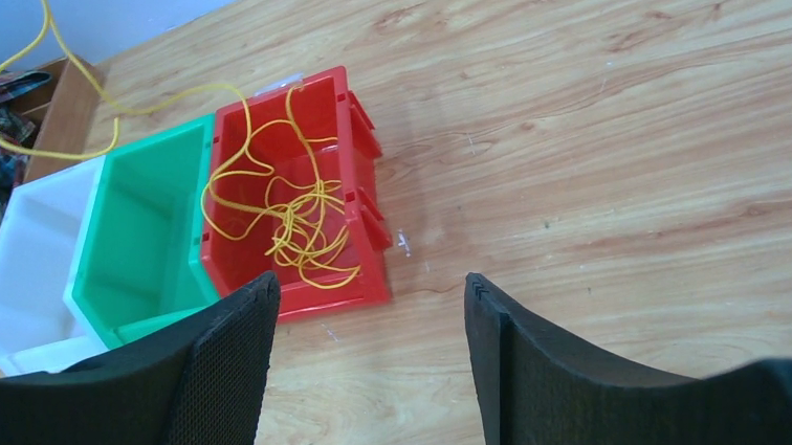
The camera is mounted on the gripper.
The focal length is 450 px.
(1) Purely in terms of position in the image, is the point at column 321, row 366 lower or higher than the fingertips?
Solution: lower
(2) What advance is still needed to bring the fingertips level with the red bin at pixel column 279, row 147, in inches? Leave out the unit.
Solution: 9.4
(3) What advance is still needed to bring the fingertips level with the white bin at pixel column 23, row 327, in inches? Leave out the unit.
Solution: 4.4
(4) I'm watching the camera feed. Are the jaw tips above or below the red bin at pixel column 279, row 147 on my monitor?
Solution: below
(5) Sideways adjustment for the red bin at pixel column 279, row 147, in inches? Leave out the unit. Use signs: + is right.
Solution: -3.8
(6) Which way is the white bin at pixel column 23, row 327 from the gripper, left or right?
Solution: left
